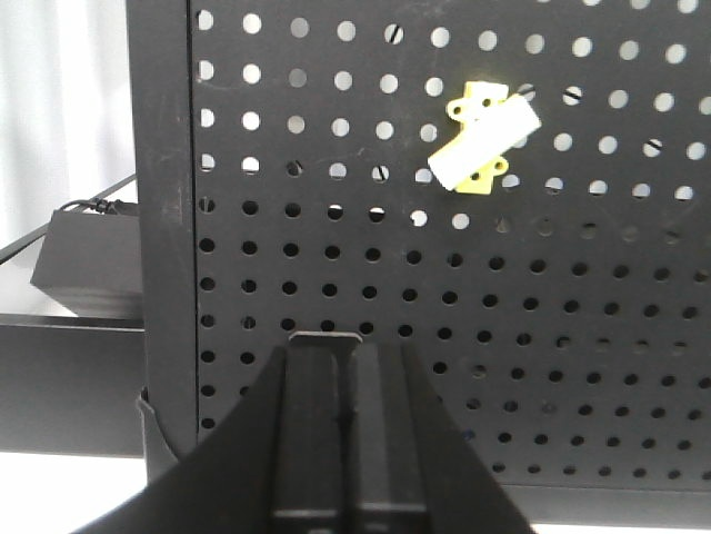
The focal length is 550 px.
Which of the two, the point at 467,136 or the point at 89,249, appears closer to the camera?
the point at 467,136

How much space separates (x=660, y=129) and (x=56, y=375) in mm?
261

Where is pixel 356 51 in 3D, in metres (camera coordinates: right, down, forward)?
(0.004, -0.064, 0.182)

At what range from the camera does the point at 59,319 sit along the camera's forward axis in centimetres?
25.5

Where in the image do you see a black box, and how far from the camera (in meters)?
(82, 260), 0.254 meters

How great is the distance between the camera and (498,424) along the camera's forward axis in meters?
0.229

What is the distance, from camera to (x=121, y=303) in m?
0.258

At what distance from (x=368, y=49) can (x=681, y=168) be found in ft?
0.384

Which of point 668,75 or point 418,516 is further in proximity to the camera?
point 668,75

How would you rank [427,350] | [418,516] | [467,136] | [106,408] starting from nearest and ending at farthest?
[418,516]
[467,136]
[427,350]
[106,408]

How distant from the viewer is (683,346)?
0.217 metres

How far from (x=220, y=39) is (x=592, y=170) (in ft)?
0.444

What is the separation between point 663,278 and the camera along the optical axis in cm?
20.7

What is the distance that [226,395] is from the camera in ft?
0.735

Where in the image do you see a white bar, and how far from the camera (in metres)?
[482,144], 0.178 metres

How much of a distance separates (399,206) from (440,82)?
45mm

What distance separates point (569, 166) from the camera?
193 millimetres

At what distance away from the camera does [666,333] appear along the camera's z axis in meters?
0.214

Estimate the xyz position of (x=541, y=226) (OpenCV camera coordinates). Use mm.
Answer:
(73, -6, 203)
